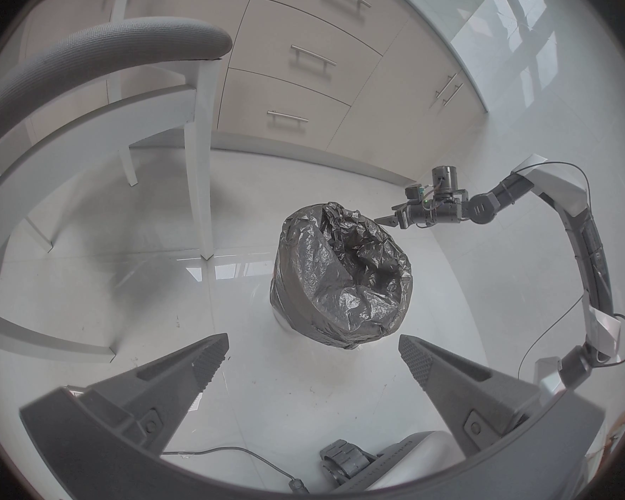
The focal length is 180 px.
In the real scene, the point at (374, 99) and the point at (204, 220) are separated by 73.6 cm, point to point.
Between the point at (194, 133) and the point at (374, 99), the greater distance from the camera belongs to the point at (374, 99).
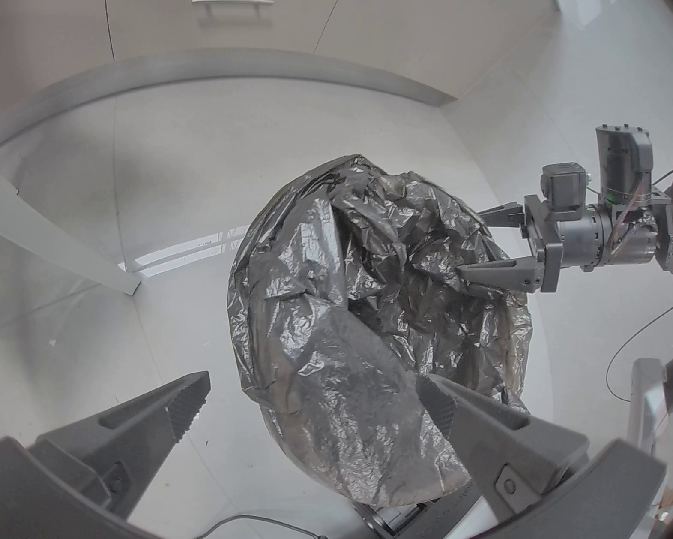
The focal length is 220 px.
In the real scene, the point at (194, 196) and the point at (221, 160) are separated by 9.5 cm, point to point.
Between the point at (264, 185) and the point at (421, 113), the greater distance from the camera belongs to the point at (421, 113).
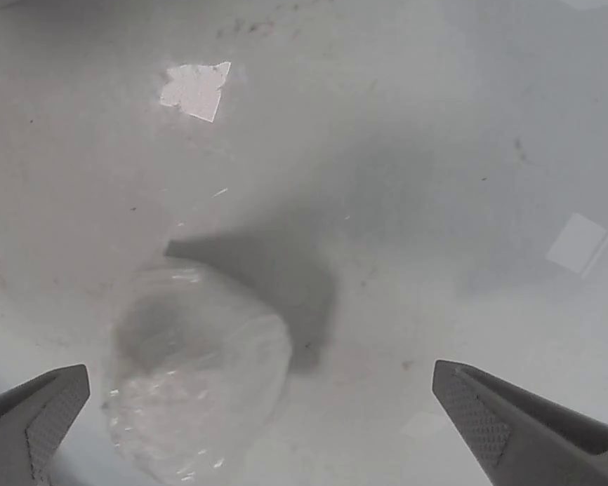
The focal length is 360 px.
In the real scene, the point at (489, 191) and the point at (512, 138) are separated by 1.8 cm, point to point.
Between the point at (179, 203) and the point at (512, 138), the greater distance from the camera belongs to the point at (179, 203).
